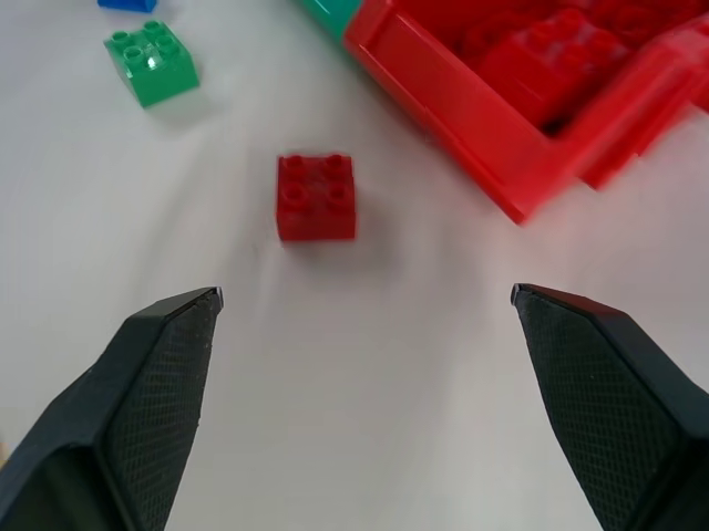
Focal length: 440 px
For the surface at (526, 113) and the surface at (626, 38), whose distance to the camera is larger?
The surface at (626, 38) is farther.
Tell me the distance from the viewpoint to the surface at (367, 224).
It's about 19.0 centimeters away.
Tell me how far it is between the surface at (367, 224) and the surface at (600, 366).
Roughly 12.9 centimeters in a straight line.
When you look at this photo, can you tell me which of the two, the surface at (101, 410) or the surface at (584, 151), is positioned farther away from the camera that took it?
The surface at (584, 151) sits farther back.
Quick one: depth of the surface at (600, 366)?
I'd say 7.0 centimeters.
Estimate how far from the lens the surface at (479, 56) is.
I'd say 18.6 centimeters.
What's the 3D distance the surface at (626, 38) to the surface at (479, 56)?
Straight line: 7.1 centimeters.
